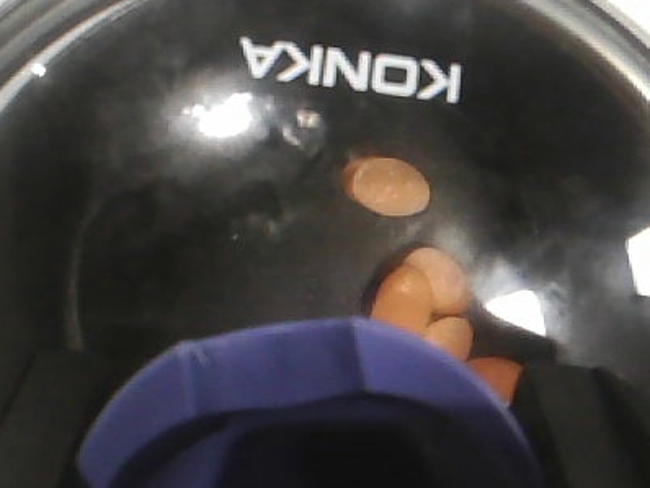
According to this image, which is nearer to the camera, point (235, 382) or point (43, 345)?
point (235, 382)

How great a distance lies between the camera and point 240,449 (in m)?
0.076

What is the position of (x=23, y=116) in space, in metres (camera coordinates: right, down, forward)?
(-0.054, -0.023, 0.143)

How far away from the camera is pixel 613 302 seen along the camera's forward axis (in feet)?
0.520

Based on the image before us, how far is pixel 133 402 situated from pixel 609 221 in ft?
0.375

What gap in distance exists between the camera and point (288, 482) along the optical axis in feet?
0.258

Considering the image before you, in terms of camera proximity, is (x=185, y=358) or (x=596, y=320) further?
(x=596, y=320)

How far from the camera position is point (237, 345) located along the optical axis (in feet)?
0.240

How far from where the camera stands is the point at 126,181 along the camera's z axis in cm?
15.0

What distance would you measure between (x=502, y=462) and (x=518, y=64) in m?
0.096

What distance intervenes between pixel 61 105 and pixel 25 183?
0.016 m

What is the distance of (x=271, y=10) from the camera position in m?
0.147

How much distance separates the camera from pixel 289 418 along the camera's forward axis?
0.075 meters

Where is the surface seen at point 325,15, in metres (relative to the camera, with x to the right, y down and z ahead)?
(0.000, -0.043, 0.149)

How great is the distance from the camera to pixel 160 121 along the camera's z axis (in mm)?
148

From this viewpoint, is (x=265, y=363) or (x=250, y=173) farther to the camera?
(x=250, y=173)

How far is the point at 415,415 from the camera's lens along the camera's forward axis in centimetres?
7.7

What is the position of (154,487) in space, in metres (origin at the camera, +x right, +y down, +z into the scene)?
(-0.016, 0.023, 0.077)

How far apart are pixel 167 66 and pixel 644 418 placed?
10.1cm

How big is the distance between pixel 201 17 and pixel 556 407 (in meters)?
0.094
